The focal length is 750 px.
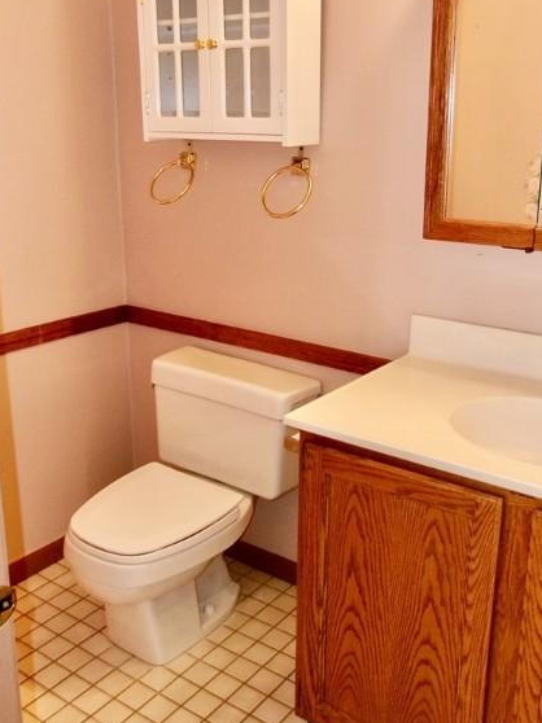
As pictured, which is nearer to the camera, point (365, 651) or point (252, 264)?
point (365, 651)

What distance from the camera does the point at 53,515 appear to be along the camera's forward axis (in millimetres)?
2572

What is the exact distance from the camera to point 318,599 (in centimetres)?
169

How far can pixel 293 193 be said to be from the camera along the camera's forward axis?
2129mm

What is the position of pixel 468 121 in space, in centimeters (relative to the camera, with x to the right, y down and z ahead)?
(45, -55, 169)

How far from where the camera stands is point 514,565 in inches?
53.9

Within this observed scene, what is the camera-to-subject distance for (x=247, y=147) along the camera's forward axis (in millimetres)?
2176

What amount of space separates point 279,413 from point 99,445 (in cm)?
90

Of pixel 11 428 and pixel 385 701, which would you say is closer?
pixel 385 701

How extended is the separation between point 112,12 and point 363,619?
1993 mm

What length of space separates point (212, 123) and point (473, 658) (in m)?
1.45

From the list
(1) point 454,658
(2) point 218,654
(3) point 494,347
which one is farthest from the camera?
(2) point 218,654

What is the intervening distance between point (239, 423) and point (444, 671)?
2.96ft

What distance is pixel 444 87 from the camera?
1.66m

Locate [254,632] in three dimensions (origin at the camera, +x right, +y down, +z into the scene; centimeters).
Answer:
(-5, 81, 227)

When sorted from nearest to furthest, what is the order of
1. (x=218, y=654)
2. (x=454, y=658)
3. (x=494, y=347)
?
(x=454, y=658)
(x=494, y=347)
(x=218, y=654)

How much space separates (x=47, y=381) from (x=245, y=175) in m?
0.93

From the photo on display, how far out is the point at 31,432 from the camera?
244 centimetres

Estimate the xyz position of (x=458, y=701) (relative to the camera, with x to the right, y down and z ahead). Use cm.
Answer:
(37, 68, 151)

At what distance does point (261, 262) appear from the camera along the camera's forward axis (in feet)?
7.43

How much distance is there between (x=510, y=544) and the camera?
136 cm

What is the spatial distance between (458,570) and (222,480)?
97 centimetres
